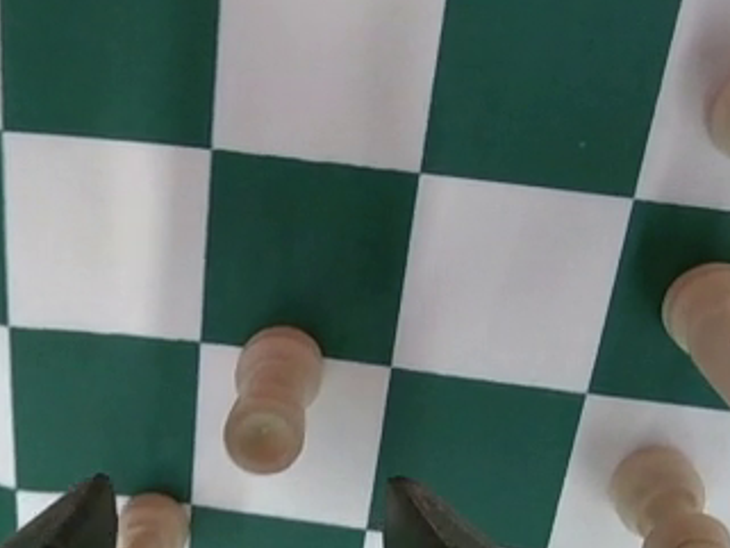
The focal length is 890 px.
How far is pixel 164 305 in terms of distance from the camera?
0.168 metres

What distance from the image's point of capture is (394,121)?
0.518 feet

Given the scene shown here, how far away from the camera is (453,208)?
162mm

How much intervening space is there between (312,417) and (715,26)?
96 mm

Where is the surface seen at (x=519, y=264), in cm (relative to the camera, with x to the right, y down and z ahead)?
(2.7, -0.1, 16.4)

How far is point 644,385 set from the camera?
0.171 meters

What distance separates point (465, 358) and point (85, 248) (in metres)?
0.074

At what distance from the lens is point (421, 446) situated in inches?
6.90

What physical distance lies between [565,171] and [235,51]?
0.197 ft

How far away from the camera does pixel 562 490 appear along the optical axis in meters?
0.177

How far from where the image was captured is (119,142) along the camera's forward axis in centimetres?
15.9

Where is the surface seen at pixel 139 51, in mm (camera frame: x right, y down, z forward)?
(-39, -38, 155)

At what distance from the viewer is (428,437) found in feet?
0.573

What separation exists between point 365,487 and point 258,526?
2.4 centimetres

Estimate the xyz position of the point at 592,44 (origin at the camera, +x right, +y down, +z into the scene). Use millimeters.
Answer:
(37, -37, 154)

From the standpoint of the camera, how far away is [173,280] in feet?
0.546

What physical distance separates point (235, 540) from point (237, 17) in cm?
10.3

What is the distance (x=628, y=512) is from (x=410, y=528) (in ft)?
0.219
